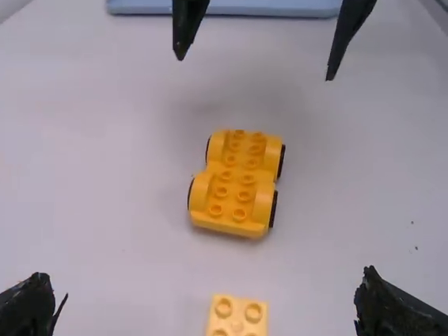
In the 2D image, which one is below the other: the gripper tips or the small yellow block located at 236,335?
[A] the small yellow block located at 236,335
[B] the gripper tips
[A]
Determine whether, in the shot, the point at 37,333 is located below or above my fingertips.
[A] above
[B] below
[B]
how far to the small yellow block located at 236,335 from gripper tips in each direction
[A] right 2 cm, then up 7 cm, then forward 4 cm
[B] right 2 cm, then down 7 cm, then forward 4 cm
[B]
